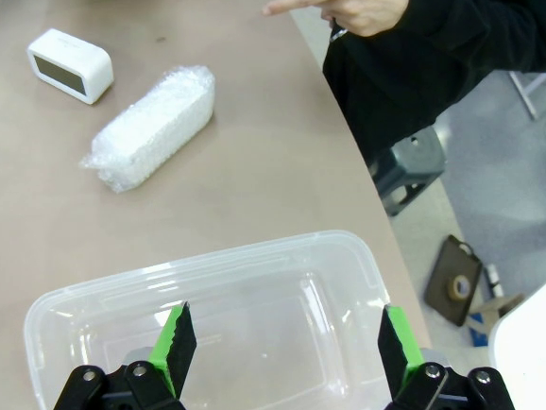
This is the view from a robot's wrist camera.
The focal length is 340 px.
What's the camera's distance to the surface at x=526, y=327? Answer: Somewhere near 46.5 cm.
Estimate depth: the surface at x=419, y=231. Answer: About 153.0 cm from the camera.
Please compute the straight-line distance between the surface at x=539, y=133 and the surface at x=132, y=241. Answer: Somewhere around 310.5 cm.
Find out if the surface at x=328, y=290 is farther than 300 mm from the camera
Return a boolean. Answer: True
